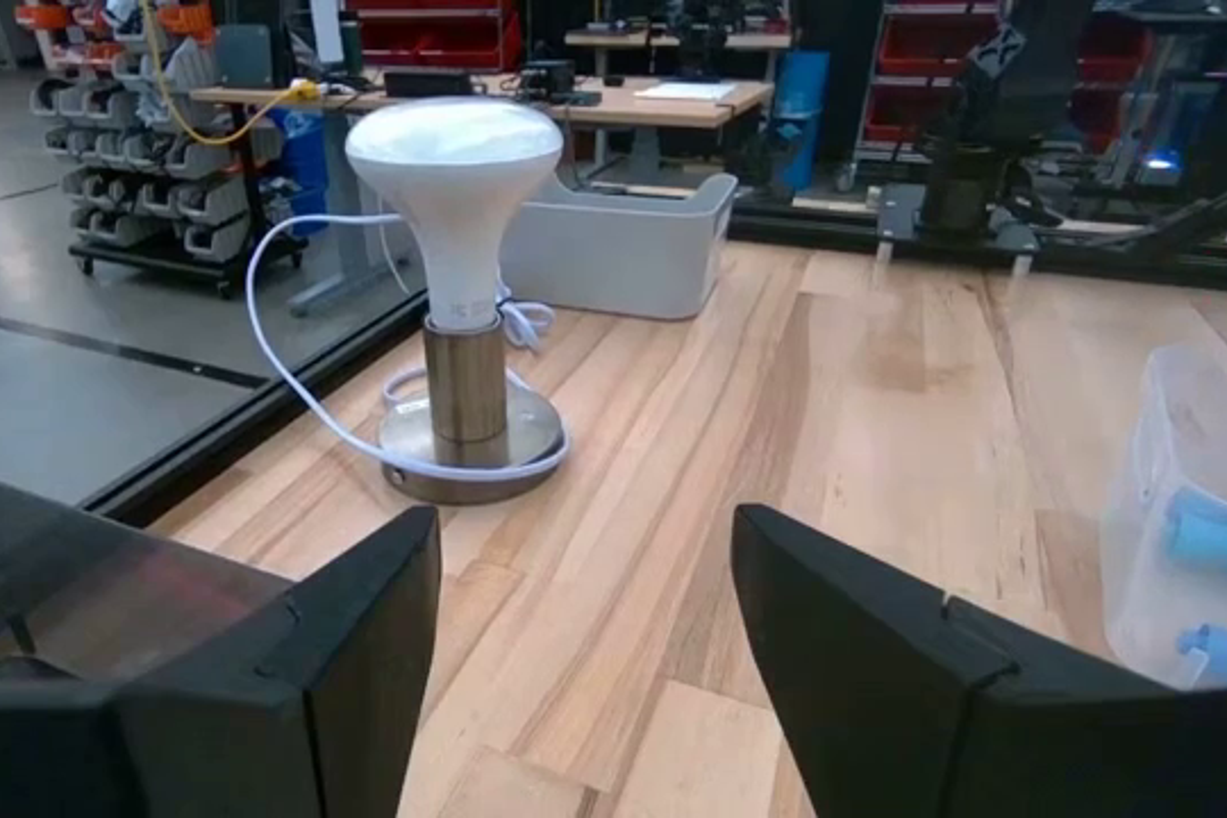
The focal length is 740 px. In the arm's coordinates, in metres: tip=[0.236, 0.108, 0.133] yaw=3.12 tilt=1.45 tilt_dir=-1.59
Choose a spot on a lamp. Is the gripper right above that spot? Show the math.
Lamp: pixel (457, 157)
Going straight down, the gripper lands: below the image
Offset right in the image ≈ -0.038 m
Offset up in the image ≈ 0.218 m
Image right, in the arm's axes = (cos(yaw), sin(yaw)) = (cos(3.12), sin(3.12)) = (-1.000, 0.022)
Image up, in the arm's axes = (-sin(yaw), cos(yaw)) = (-0.022, -1.000)
Move = offset right · image right + offset up · image up = -0.038 · (-1.000, 0.022) + 0.218 · (-0.022, -1.000) = (0.033, -0.219) m
Target = tip + move = (0.236, 0.108) + (0.033, -0.219) = (0.269, -0.111) m
Length of the move = √(0.033² + (-0.219)²) = 0.221 m
Lined up (within 0.02 m)? 0.221 ≥ 0.02, so no
